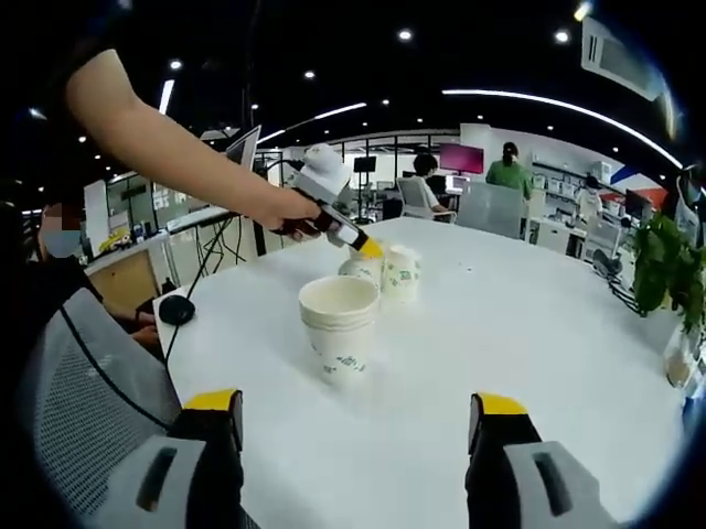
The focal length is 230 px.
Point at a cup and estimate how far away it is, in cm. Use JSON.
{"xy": [339, 305], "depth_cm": 23.9}
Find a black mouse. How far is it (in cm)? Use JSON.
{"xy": [178, 309], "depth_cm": 33.4}
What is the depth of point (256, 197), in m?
0.255
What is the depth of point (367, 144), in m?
4.787
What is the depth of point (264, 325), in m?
0.335
